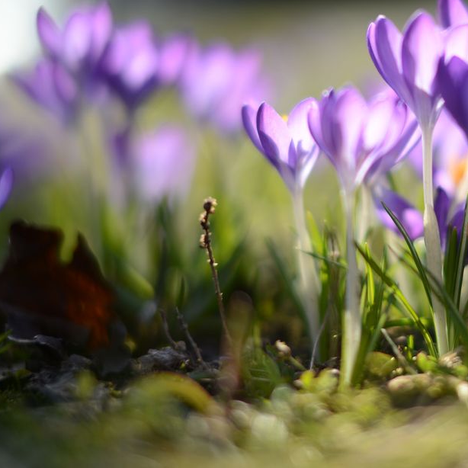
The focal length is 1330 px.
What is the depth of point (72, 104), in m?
0.553
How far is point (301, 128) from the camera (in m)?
0.427
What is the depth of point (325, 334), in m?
0.457
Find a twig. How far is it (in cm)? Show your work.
Pixel: (213, 263)
Endpoints: (206, 197), (226, 347)
Apparent span = √((226 − 206)² + (347 − 197)²) = 151 px
Actual span ≈ 4.9 cm
Depth = focal length × actual span / apparent span = 1330 × 4.9 / 151 = 43.2 cm
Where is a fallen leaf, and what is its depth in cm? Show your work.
Pixel: (50, 290)
Endpoints: (7, 258), (110, 335)
Apparent span = √((110 − 7)² + (335 − 258)²) = 129 px
Actual span ≈ 4.6 cm
Depth = focal length × actual span / apparent span = 1330 × 4.6 / 129 = 47.4 cm
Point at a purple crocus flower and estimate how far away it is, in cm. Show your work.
Pixel: (357, 165)
Endpoints: (345, 382), (357, 89)
Apparent span = √((357 − 345)² + (382 − 89)²) = 293 px
Actual span ≈ 9.2 cm
Depth = focal length × actual span / apparent span = 1330 × 9.2 / 293 = 41.8 cm
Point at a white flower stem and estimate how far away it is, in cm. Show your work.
Pixel: (432, 242)
Endpoints: (424, 126), (442, 355)
Apparent span = √((442 − 424)² + (355 − 126)²) = 230 px
Actual span ≈ 7.1 cm
Depth = focal length × actual span / apparent span = 1330 × 7.1 / 230 = 41.1 cm
